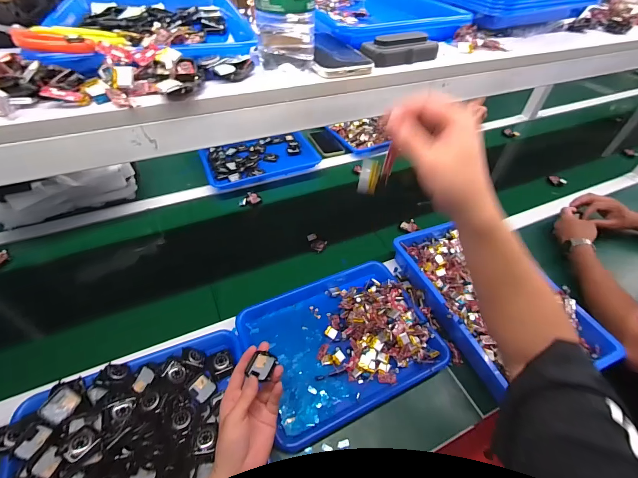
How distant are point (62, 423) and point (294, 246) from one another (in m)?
0.63

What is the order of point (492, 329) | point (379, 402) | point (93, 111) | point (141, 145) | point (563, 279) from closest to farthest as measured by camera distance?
point (93, 111), point (141, 145), point (492, 329), point (379, 402), point (563, 279)

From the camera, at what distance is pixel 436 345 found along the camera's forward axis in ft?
1.83

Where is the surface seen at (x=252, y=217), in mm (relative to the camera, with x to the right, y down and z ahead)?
(-202, -66, 943)

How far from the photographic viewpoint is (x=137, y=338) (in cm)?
76.1

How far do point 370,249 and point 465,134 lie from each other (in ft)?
1.54

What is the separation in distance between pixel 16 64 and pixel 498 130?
4.103 ft

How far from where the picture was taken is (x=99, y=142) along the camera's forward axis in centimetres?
31.2

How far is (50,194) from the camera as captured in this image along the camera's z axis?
0.70m

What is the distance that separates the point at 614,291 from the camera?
0.59 metres

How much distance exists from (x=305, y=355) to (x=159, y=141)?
1.336 ft

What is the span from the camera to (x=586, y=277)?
0.65 m

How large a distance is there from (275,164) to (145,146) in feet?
1.98

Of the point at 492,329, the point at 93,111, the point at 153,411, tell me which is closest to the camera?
the point at 93,111

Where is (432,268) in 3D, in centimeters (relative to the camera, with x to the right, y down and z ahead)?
(23.5, 6.2, 64.8)

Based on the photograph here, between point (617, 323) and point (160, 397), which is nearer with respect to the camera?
point (160, 397)

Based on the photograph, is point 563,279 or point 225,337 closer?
point 225,337

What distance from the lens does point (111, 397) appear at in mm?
460

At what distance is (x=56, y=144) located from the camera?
30.4 cm

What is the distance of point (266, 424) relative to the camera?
1.349 feet

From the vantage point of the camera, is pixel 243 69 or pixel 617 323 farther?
pixel 617 323

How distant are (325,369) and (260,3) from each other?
1.695 feet

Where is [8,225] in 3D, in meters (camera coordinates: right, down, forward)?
(-0.704, -0.031, 0.707)
